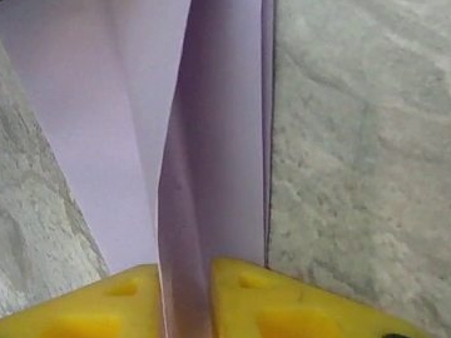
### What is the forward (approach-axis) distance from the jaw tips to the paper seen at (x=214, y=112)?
It's 0.4 inches.

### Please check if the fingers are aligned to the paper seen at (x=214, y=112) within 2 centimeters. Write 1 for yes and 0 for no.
0

